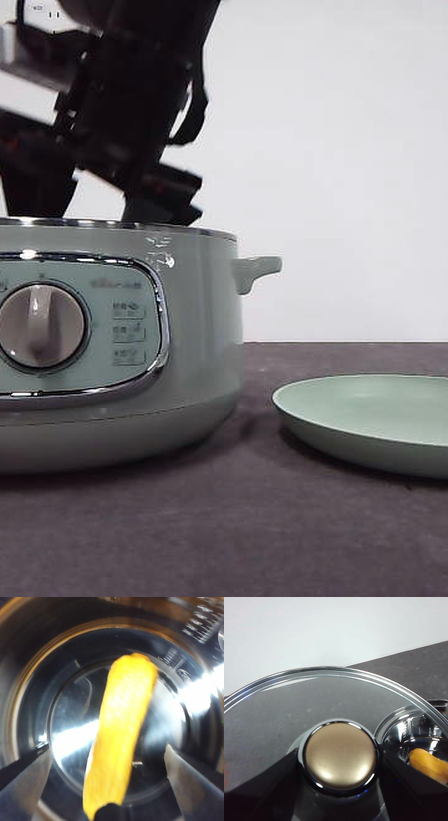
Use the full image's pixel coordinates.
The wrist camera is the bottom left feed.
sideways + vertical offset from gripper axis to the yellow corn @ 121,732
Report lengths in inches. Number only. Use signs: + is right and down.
0.4, -0.1

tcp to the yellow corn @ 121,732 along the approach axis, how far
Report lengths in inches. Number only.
0.7

